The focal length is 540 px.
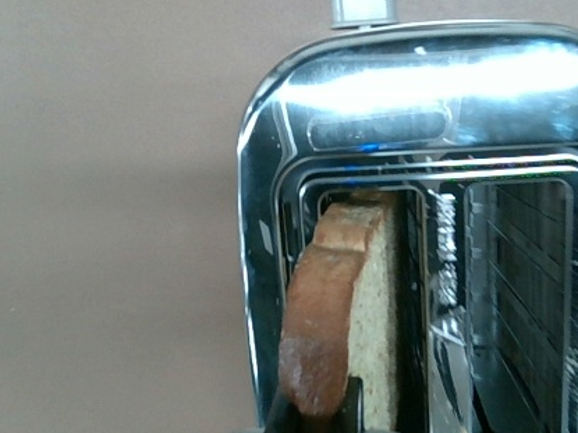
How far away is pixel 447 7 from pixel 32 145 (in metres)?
0.295

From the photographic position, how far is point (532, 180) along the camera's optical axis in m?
0.178

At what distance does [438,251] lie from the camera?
18.8 centimetres

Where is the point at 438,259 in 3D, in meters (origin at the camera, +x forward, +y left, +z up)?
(0.189, -0.053, -0.015)

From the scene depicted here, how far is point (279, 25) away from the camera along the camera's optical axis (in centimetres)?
35.1

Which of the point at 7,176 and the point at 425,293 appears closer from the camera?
the point at 425,293

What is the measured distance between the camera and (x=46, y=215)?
40.2 cm

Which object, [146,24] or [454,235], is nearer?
[454,235]

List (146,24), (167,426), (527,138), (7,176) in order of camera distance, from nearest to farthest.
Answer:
(527,138) → (146,24) → (7,176) → (167,426)

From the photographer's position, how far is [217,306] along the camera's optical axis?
400mm

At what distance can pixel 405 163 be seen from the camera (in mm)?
181

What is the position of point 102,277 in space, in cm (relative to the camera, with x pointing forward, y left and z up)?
(40.7, 13.3, -4.4)

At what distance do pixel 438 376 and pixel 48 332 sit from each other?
1.058 feet

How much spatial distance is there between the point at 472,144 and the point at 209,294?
0.265m

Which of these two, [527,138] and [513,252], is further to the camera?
[513,252]

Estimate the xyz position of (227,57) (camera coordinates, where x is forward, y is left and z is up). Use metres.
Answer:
(0.360, 0.040, 0.105)

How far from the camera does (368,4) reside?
8.65 inches

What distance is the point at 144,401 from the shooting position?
1.396ft

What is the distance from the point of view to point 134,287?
405 millimetres

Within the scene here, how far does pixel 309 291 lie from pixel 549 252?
0.358 feet

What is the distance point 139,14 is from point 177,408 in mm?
284

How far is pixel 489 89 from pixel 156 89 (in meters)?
0.255

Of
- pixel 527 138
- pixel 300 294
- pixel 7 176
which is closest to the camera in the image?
pixel 300 294
